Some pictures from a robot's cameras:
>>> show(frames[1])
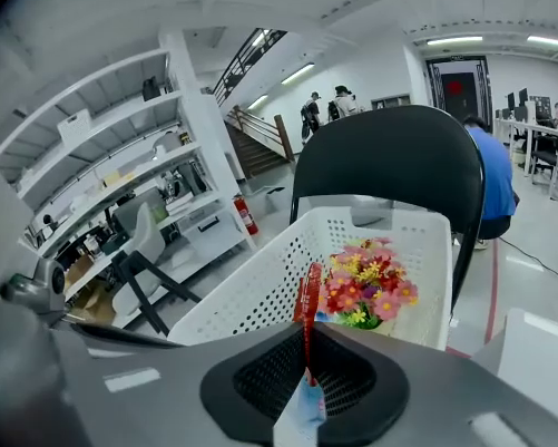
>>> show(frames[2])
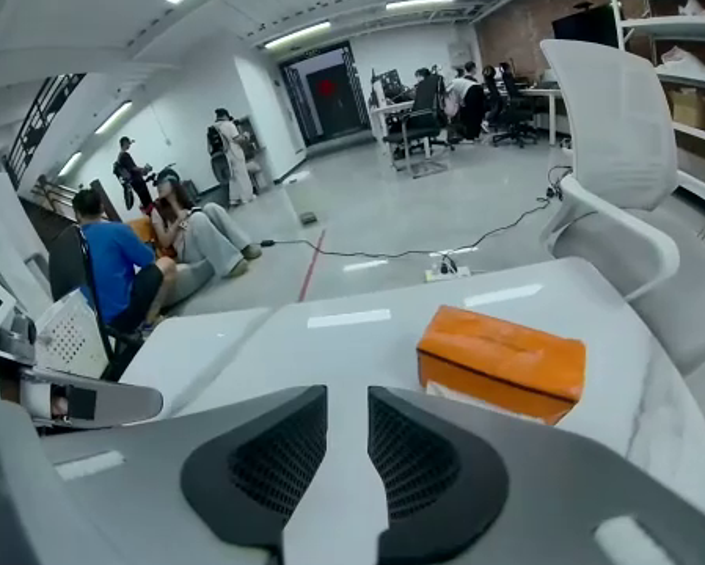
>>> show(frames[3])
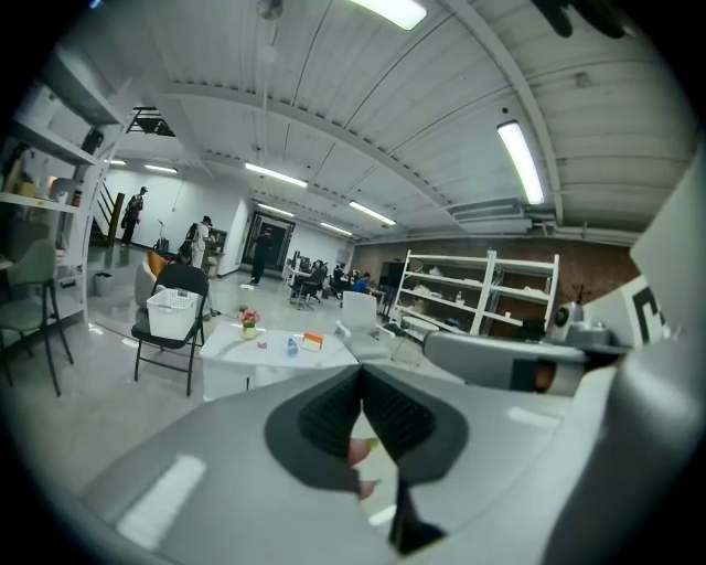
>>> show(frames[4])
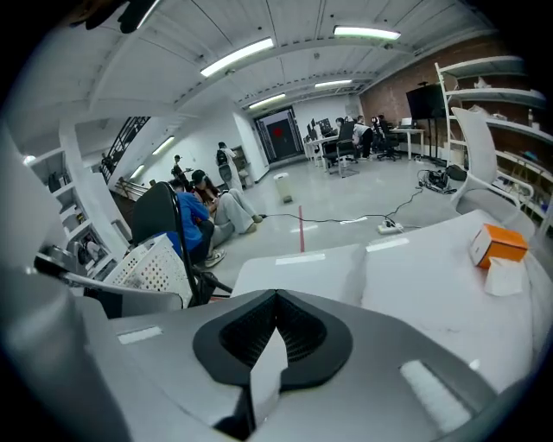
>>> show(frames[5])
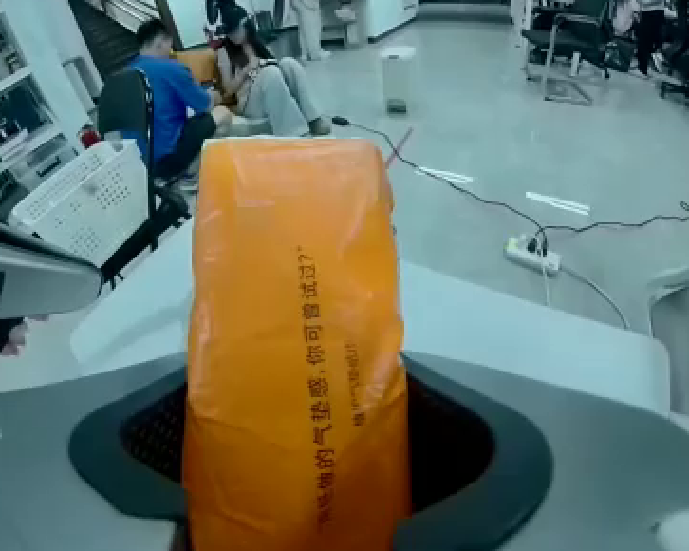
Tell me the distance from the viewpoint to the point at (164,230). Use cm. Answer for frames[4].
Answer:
About 36.2 centimeters.
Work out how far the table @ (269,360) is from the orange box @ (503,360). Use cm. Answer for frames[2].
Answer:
About 33.2 centimeters.
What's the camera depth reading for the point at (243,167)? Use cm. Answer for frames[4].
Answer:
About 366.5 centimeters.
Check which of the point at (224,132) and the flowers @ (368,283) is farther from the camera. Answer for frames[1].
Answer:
The point at (224,132).
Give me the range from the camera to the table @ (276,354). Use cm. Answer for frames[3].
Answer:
About 93.0 centimeters.
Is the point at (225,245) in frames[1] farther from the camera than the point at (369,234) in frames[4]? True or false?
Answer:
True.
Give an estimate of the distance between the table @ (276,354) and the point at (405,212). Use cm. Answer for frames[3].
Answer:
About 405.3 centimeters.
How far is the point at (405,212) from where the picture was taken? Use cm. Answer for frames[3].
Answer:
About 388.8 centimeters.
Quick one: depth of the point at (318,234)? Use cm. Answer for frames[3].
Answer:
About 559.1 centimeters.
